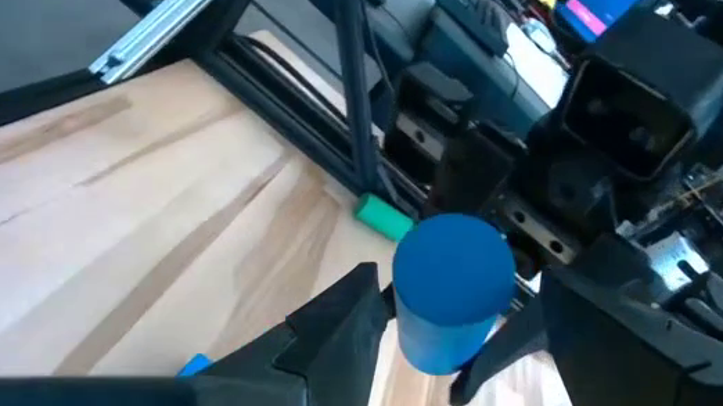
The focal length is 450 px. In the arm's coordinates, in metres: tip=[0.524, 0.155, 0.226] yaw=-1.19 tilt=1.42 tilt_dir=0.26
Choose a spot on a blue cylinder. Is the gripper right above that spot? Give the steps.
Blue cylinder: at (452, 291)
Spot straight below the gripper: (469, 283)
Gap right in the image ≈ -0.003 m
Gap up in the image ≈ -0.003 m
Image right, in the arm's axes = (cos(yaw), sin(yaw)) = (cos(-1.19), sin(-1.19)) = (0.372, -0.928)
Image up, in the arm's axes = (-sin(yaw), cos(yaw)) = (0.928, 0.372)
Move = gap right × image right + gap up × image up = -0.003 × (0.372, -0.928) + (-0.003) × (0.928, 0.372) = (-0.004, 0.002) m
New position = tip + move = (0.524, 0.155) + (-0.004, 0.002) = (0.520, 0.157) m
Distance to move = √((-0.004)² + 0.002²) = 0.004 m
Lined up (within 0.02 m)? 0.004 < 0.02, so yes
